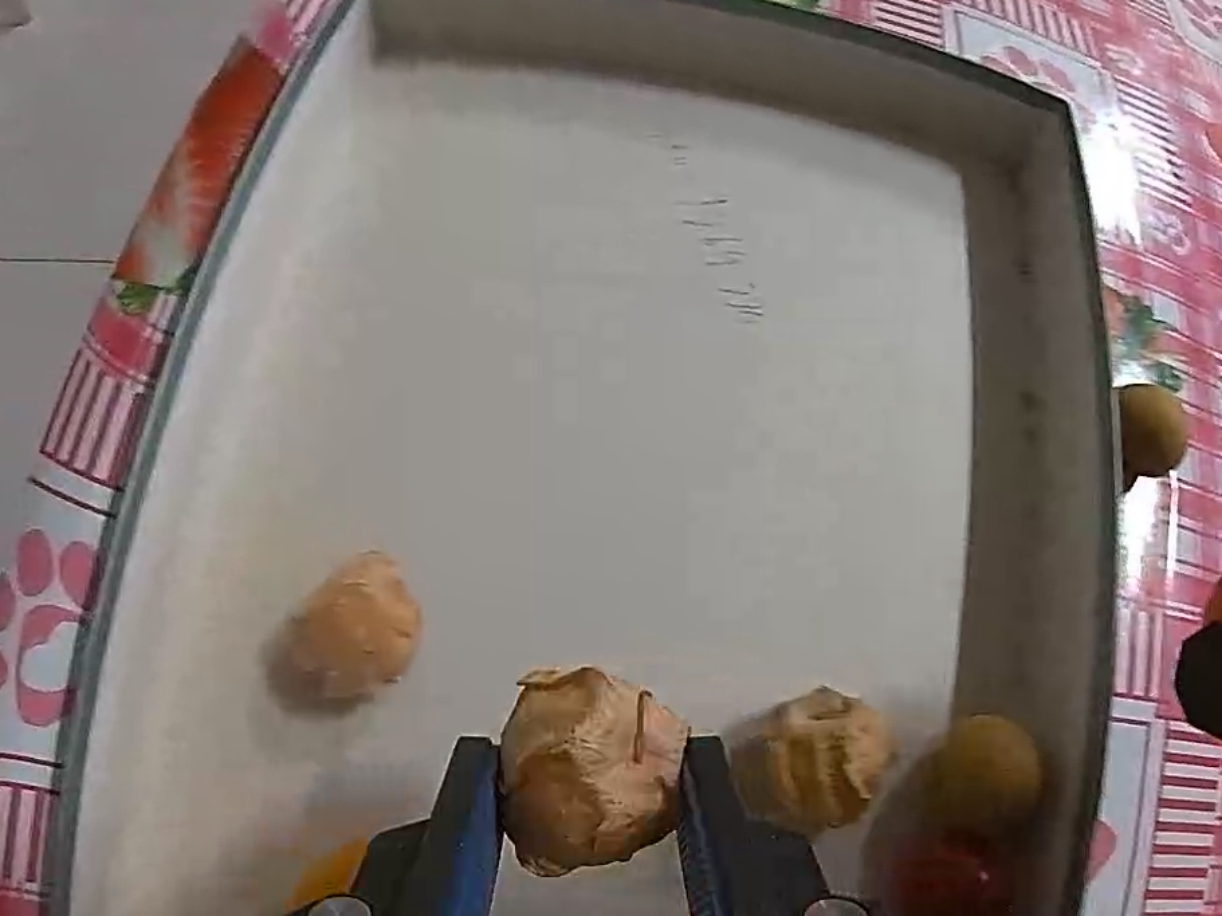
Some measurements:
Q: If a background remover erased everything farther away than the nearer of the green-brown round fruit at 983,773 and the wrinkled tan fruit at 593,771, would the green-brown round fruit at 983,773 be erased?
A: Yes.
Q: To wedge a folded napkin into the gap between the wrinkled tan fruit at 593,771 and the green-brown round fruit at 983,773, which side of the green-brown round fruit at 983,773 should it go against, from the camera's view: right or left?
A: Left.
Q: Reading this image like a line of English text, which would you reach first, the wrinkled tan fruit at 593,771 or the green-brown round fruit at 983,773?
A: The wrinkled tan fruit.
Q: If a depth cutoff kept only the closer of the green-brown round fruit at 983,773 and the wrinkled tan fruit at 593,771, would the green-brown round fruit at 983,773 be kept?
A: No.
